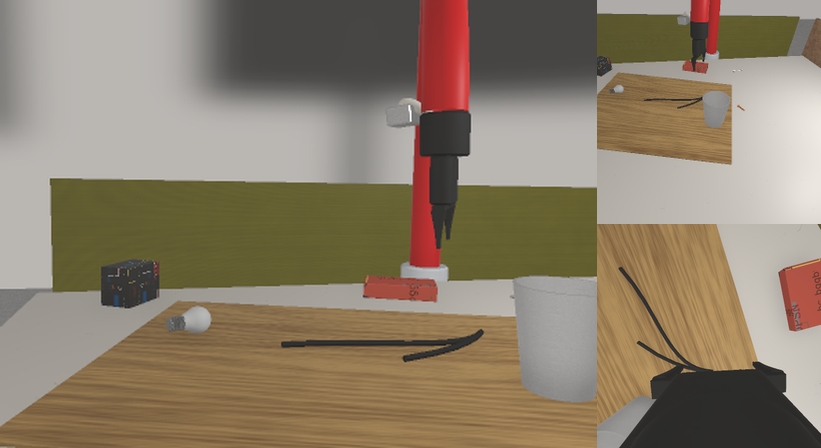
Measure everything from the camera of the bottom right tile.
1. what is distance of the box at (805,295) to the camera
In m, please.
It's roughly 0.22 metres from the lens.
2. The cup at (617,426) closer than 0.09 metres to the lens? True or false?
false
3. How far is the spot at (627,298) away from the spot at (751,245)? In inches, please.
About 10 inches.
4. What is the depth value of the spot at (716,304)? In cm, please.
Roughly 25 centimetres from the viewpoint.
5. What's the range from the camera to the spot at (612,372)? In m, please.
Around 0.28 metres.
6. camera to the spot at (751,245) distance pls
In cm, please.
Maybe 23 centimetres.
